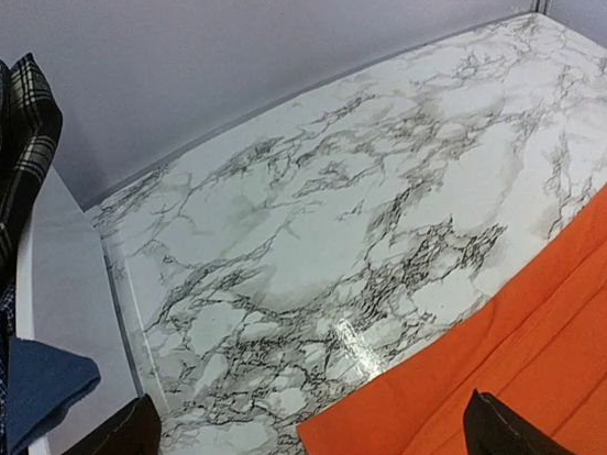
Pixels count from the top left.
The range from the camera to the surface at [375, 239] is 34 centimetres.
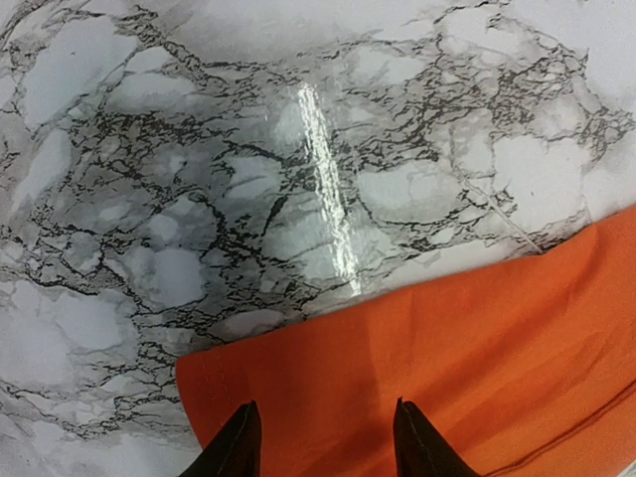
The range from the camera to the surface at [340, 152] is 11 centimetres.
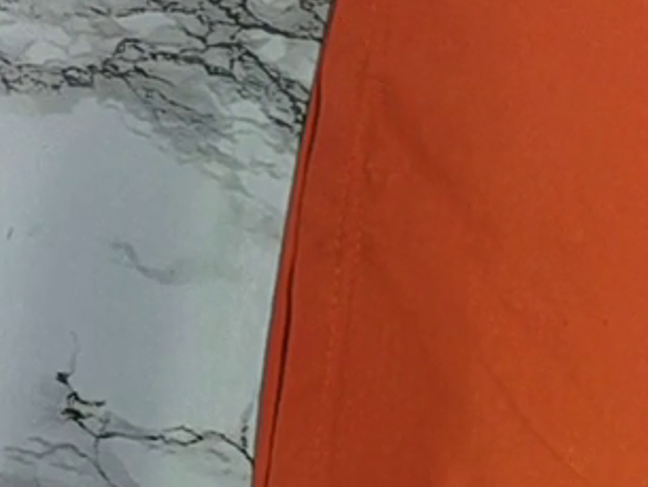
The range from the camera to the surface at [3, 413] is 18 centimetres.
